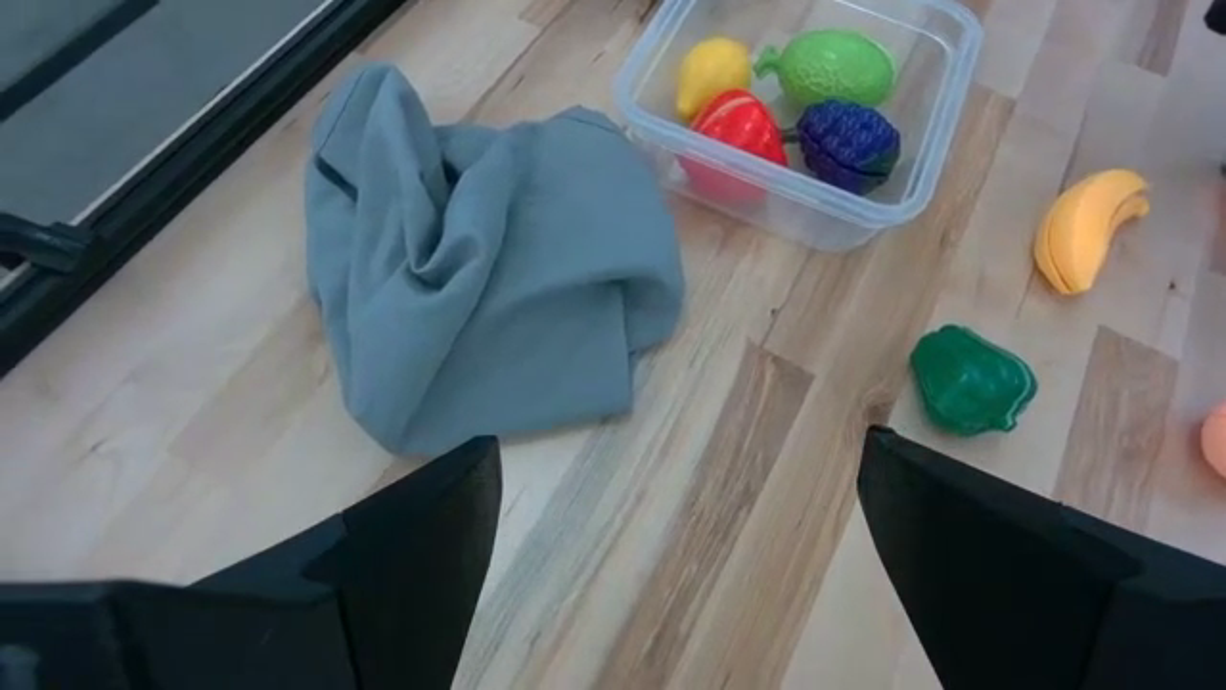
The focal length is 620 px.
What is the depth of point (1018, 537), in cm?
6.8
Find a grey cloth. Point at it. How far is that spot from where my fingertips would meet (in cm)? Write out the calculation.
Where the fingertips would meet: pixel (676, 460), depth ≈ 11.0 cm
Grey cloth: pixel (479, 269), depth ≈ 27.2 cm
Forward = object depth - fingertip depth = 27.2 - 11.0 = 16.2 cm
Right of the fingertips ≈ -7.1 cm
Down from the fingertips ≈ -5.5 cm
Total distance = √(forward² + right² + down²) = √(16.2² + (-7.1)² + (-5.5)²) = 18.5 cm
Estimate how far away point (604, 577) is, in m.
0.288
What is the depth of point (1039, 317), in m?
0.355
